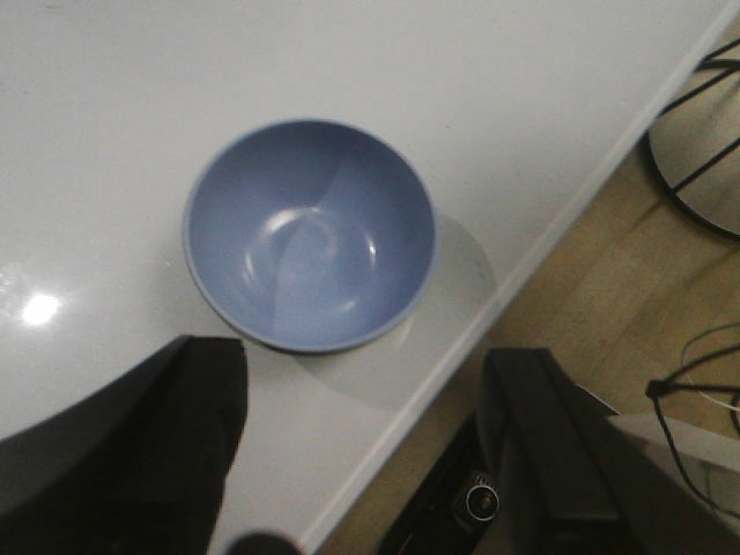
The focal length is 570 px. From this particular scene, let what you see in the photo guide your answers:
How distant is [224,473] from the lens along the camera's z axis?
0.099 metres

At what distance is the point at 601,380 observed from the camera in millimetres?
1144

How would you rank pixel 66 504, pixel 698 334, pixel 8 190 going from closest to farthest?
pixel 66 504 → pixel 8 190 → pixel 698 334

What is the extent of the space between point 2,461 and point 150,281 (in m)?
0.305

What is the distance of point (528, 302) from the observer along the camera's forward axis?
1.192m

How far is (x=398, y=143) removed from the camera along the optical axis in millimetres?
400

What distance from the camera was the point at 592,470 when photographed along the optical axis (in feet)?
0.257

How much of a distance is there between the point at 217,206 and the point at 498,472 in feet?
0.824

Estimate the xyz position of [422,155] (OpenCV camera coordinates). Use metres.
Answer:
(0.036, -0.067, 0.397)

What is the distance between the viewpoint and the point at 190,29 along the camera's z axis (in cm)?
43.0

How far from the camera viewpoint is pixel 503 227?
38.0 cm

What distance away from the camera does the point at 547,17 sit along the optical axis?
441 mm

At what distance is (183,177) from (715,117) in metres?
1.411

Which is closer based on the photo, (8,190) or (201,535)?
(201,535)

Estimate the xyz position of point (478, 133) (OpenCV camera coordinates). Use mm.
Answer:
(76, -84, 404)

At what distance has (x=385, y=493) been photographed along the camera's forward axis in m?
1.051

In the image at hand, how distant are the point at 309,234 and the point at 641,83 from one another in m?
0.273

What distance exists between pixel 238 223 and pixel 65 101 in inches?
7.09

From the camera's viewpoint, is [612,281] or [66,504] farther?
[612,281]

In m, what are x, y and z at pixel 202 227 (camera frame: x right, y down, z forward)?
(-0.090, -0.013, 0.305)

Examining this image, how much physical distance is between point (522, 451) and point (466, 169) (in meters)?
0.324

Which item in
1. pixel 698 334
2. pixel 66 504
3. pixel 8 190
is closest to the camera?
pixel 66 504
